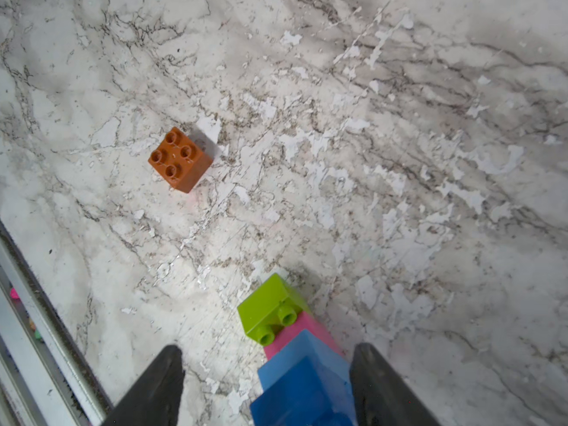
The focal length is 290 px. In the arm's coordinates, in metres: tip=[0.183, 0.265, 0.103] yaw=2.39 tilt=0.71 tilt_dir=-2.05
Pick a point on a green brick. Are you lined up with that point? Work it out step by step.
Green brick: at (271, 300)
Where the gripper would land if lowered straight down: (288, 325)
Error right in the picture ≈ -0.010 m
Error up in the picture ≈ 0.012 m
Picture right, in the arm's axes = (cos(yaw), sin(yaw)) = (cos(2.39), sin(2.39)) = (-0.731, 0.683)
Picture up, in the arm's axes = (-sin(yaw), cos(yaw)) = (-0.683, -0.731)
Move = error right × picture right + error up × picture up = -0.010 × (-0.731, 0.683) + 0.012 × (-0.683, -0.731) = (-0.001, -0.016) m
Target = tip + move = (0.183, 0.265) + (-0.001, -0.016) = (0.182, 0.249) m
Distance to move = √((-0.001)² + (-0.016)²) = 0.016 m
Lined up (within 0.02 m)? 0.016 < 0.02, so yes
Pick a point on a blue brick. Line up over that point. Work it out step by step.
Blue brick: at (305, 394)
Where the gripper would land if lowered straight down: (288, 325)
Error right in the picture ≈ 0.012 m
Error up in the picture ≈ -0.015 m
Picture right, in the arm's axes = (cos(yaw), sin(yaw)) = (cos(2.39), sin(2.39)) = (-0.731, 0.683)
Picture up, in the arm's axes = (-sin(yaw), cos(yaw)) = (-0.683, -0.731)
Move = error right × picture right + error up × picture up = 0.012 × (-0.731, 0.683) + (-0.015) × (-0.683, -0.731) = (0.001, 0.019) m
Target = tip + move = (0.183, 0.265) + (0.001, 0.019) = (0.184, 0.284) m
Distance to move = √(0.001² + 0.019²) = 0.019 m
Lined up before the move (within 0.02 m)? 0.019 < 0.02, so yes
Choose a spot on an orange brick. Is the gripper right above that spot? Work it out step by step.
Orange brick: at (181, 159)
Where the gripper would land if lowered straight down: (288, 325)
Error right in the picture ≈ -0.077 m
Error up in the picture ≈ 0.098 m
Picture right, in the arm's axes = (cos(yaw), sin(yaw)) = (cos(2.39), sin(2.39)) = (-0.731, 0.683)
Picture up, in the arm's axes = (-sin(yaw), cos(yaw)) = (-0.683, -0.731)
Move = error right × picture right + error up × picture up = -0.077 × (-0.731, 0.683) + 0.098 × (-0.683, -0.731) = (-0.011, -0.124) m
Target = tip + move = (0.183, 0.265) + (-0.011, -0.124) = (0.172, 0.141) m
Distance to move = √((-0.011)² + (-0.124)²) = 0.124 m
Lined up (within 0.02 m)? 0.124 ≥ 0.02, so no
